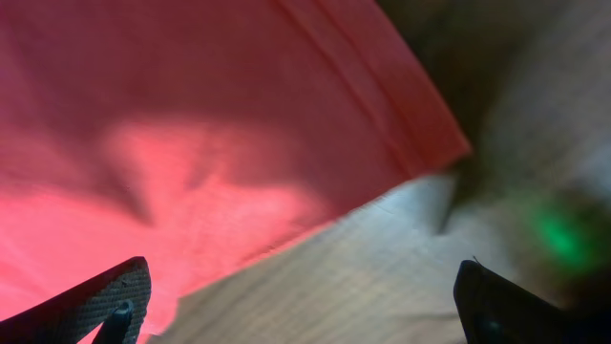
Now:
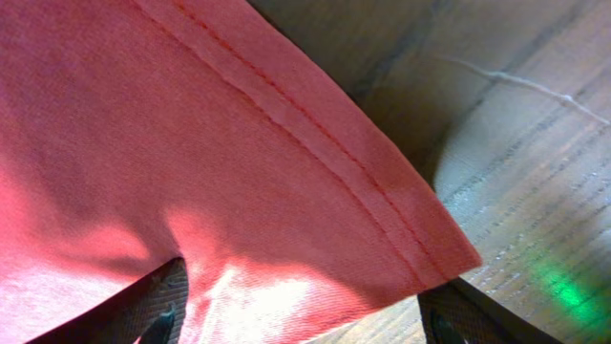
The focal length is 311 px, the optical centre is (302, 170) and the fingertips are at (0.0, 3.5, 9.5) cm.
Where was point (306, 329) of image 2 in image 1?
[292, 230]
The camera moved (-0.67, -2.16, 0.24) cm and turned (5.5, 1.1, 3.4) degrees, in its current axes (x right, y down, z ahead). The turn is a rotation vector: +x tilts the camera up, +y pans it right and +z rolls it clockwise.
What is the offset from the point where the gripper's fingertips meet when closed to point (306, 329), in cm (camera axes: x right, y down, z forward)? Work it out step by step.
Same point in image 1: (292, 230)
Lens distortion: small
With the camera's turn undone = (292, 230) rotated by (-5.5, -1.1, -3.4) degrees = (290, 262)
Parallax in y = 262 − 329 = -67 px
Pixels from centre = 262 − 170 = 92 px
Depth = (focal length × move down − pixels from centre × move ahead) ÷ parallax = (311 × (-2.16) − 92 × 0.24) ÷ (-67) = (-671.76 − 22.08) ÷ (-67) = -693.84 ÷ (-67) = 10.4 cm
Right of the camera = (x − centre x) × depth ÷ focal length = (306 − 302) × 10.4 ÷ 311 = 0.1 cm
Down from the camera = (y − centre y) × depth ÷ focal length = (329 − 170) × 10.4 ÷ 311 = 5.3 cm
Offset = (right, down, depth) − fingertips = (0.1, 5.3, 10.4) − (0.0, 3.5, 9.5) = (0.1, 1.8, 0.9) cm
If I closed now, would that point be between the fingertips? no
